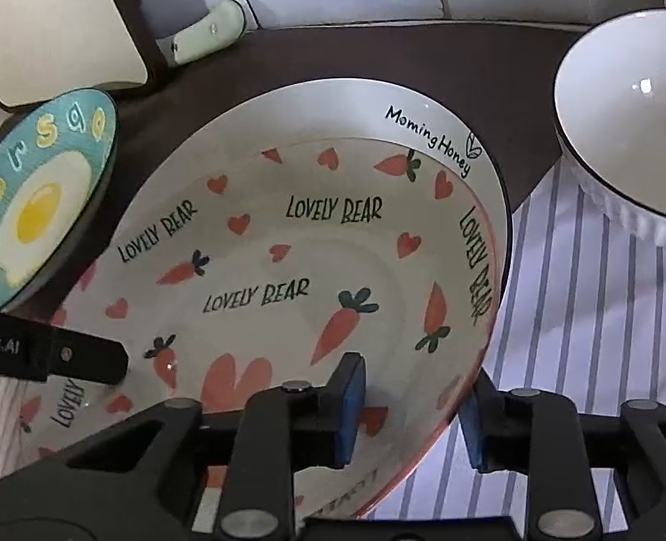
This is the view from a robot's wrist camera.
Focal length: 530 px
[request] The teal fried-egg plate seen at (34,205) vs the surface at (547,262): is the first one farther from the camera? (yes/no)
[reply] yes
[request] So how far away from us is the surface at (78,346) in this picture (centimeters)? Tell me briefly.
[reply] The surface at (78,346) sits 18.1 centimeters from the camera.
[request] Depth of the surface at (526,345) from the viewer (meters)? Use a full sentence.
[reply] From the lens, the surface at (526,345) is about 0.197 meters away.
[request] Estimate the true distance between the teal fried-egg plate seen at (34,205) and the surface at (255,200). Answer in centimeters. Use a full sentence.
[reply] The estimated distance from the surface at (255,200) to the teal fried-egg plate seen at (34,205) is 24.1 centimeters.
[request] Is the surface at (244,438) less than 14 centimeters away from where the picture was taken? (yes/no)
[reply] yes
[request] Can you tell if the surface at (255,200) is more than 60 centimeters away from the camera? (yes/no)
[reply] no
